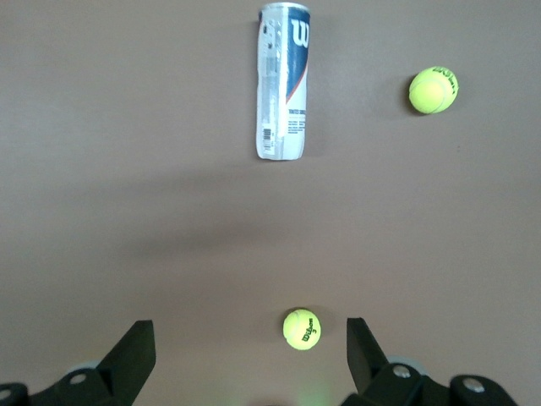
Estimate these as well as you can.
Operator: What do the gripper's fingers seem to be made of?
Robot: Black plastic or metal
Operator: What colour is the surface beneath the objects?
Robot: Greyish brown
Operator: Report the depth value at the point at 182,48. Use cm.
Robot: The point at 182,48 lies at roughly 51.2 cm from the camera.
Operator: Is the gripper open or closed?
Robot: Open
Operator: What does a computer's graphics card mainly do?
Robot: It processes and produces the images shown on the screen.
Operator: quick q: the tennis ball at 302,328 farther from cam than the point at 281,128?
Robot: Yep.
